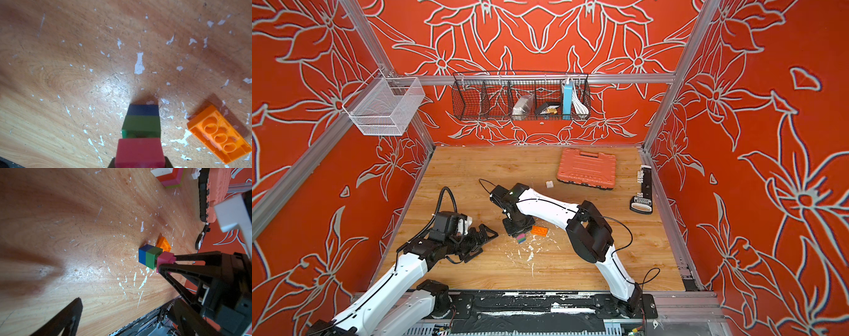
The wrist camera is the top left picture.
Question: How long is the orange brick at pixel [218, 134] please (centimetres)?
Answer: ~6.6 cm

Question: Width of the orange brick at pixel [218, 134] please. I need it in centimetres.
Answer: ~3.2 cm

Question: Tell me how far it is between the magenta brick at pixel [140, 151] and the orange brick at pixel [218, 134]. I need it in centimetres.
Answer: ~9.2 cm

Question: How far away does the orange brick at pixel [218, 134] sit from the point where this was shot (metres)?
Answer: ~0.124 m

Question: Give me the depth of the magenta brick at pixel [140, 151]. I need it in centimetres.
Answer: ~8.0 cm

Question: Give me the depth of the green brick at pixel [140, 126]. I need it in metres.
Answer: ~0.099 m

